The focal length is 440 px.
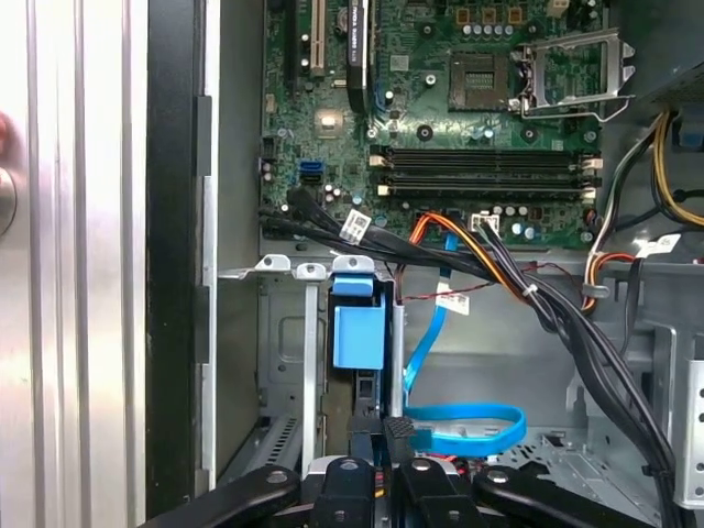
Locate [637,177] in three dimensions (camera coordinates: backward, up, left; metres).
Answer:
(-0.317, 0.067, -0.211)

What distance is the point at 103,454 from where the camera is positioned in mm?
361

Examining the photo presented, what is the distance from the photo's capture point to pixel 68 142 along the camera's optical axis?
1.158 ft

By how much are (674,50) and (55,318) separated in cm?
47.3

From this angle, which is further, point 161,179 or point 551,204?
point 551,204

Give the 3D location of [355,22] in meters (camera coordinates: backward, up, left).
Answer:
(-0.250, 0.142, -0.004)

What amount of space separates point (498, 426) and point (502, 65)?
271 mm

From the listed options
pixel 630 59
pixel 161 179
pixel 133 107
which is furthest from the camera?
pixel 133 107

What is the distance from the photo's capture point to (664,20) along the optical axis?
25.4 cm

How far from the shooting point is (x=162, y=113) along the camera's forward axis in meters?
0.169

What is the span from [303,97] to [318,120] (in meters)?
0.021

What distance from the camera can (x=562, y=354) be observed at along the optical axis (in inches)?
13.17

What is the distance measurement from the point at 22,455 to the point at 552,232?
0.464 m

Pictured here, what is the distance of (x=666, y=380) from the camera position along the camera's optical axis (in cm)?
29.8

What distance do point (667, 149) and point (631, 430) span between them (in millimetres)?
220

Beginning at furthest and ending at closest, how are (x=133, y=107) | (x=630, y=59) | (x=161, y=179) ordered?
(x=133, y=107), (x=630, y=59), (x=161, y=179)

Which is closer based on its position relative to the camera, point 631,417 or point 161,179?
point 161,179

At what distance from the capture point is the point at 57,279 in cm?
35.8

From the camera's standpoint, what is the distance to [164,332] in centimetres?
17.2

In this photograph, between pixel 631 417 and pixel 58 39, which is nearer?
pixel 631 417

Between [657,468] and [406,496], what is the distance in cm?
16.7

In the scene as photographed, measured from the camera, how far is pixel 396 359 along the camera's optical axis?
0.193 metres

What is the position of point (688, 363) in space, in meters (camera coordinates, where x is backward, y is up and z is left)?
(-0.173, -0.038, -0.136)
